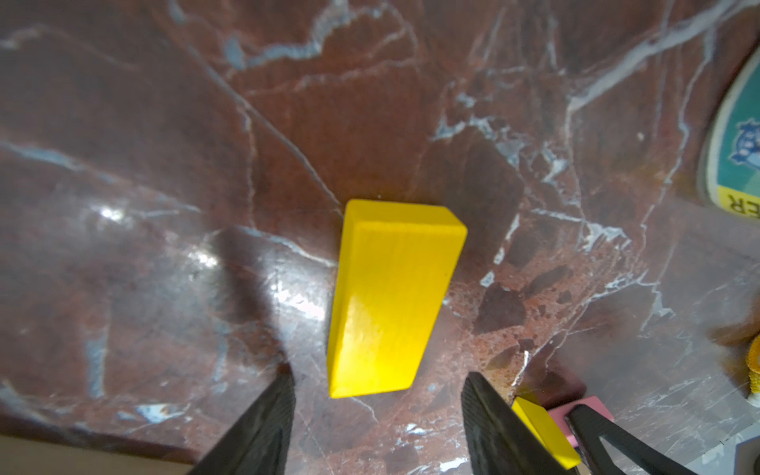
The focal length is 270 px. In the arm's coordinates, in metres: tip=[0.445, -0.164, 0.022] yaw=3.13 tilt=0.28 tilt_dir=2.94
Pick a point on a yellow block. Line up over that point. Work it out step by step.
Yellow block: pixel (402, 243)
Where the gripper would land: (379, 387)
Gap right in the image ≈ 0.004 m
Gap up in the image ≈ 0.059 m
Image right, in the arm's axes = (cos(yaw), sin(yaw)) = (cos(3.13), sin(3.13)) = (-1.000, 0.012)
Image up, in the arm's axes = (-sin(yaw), cos(yaw)) = (-0.012, -1.000)
Move = gap right · image right + gap up · image up = 0.004 · (-1.000, 0.012) + 0.059 · (-0.012, -1.000) = (-0.005, -0.059) m
New position = tip + move = (0.445, -0.164) + (-0.005, -0.059) = (0.440, -0.223) m
Length of the move = √((-0.005)² + (-0.059)²) = 0.059 m
Lined up to begin with (within 0.02 m)? 0.059 ≥ 0.02, so no
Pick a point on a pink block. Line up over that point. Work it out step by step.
Pink block: pixel (558, 413)
Where the gripper would land: (379, 387)
Gap right in the image ≈ 0.115 m
Gap up in the image ≈ -0.079 m
Image right, in the arm's axes = (cos(yaw), sin(yaw)) = (cos(3.13), sin(3.13)) = (-1.000, 0.012)
Image up, in the arm's axes = (-sin(yaw), cos(yaw)) = (-0.012, -1.000)
Move = gap right · image right + gap up · image up = 0.115 · (-1.000, 0.012) + (-0.079) · (-0.012, -1.000) = (-0.114, 0.080) m
New position = tip + move = (0.445, -0.164) + (-0.114, 0.080) = (0.331, -0.084) m
Length of the move = √((-0.114)² + 0.080²) = 0.139 m
Lined up to begin with (within 0.02 m)? 0.139 ≥ 0.02, so no
